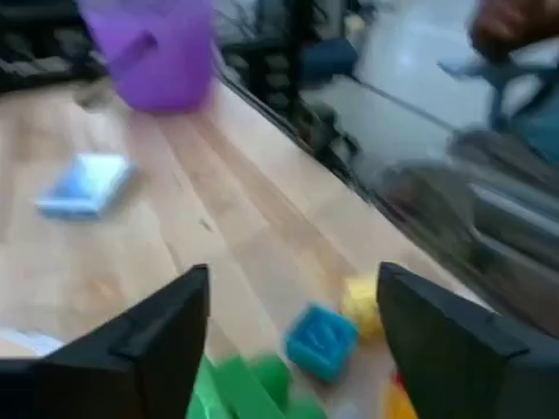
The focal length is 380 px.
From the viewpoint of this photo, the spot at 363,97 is 2876 millimeters away.
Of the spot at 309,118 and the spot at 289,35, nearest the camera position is the spot at 309,118.
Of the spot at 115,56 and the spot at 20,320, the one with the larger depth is the spot at 115,56.
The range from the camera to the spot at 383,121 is 2544 millimeters.
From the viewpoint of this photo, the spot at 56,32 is 652 millimeters away.
